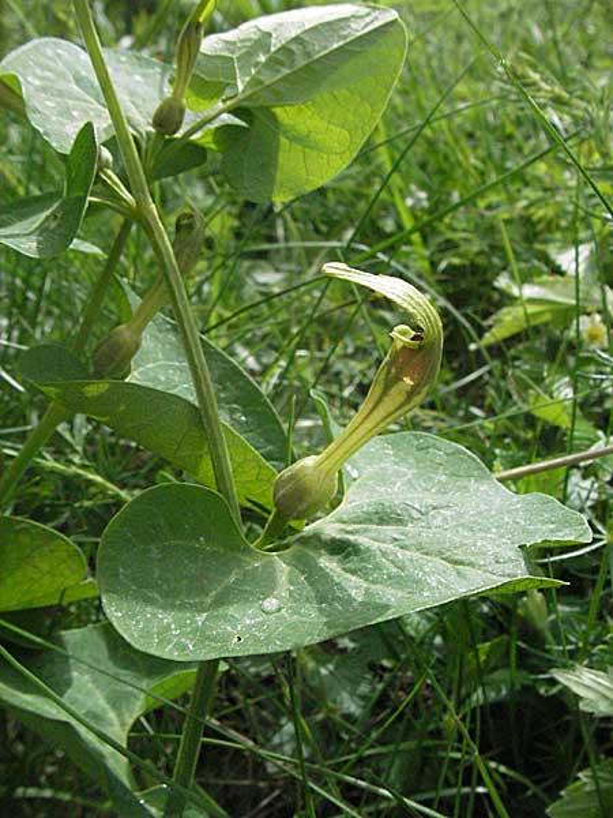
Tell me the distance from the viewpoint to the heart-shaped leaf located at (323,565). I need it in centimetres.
22.3
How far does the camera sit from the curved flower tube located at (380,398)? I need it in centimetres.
22.7
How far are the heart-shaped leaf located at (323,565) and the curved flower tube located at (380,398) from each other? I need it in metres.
0.025
